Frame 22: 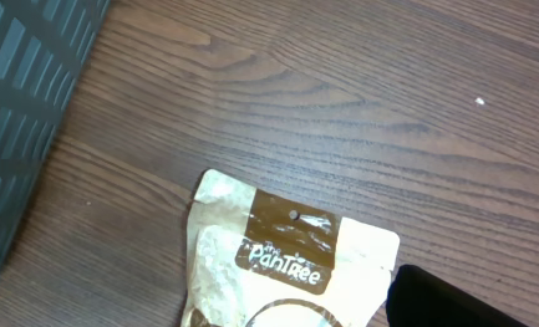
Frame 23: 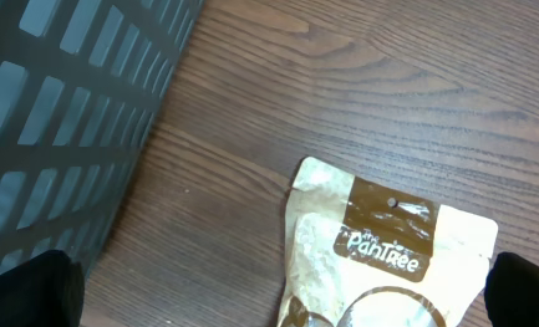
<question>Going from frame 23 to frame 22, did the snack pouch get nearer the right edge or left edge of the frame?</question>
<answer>left edge</answer>
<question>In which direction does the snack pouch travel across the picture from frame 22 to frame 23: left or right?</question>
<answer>right</answer>
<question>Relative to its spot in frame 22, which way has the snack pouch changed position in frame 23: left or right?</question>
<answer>right</answer>
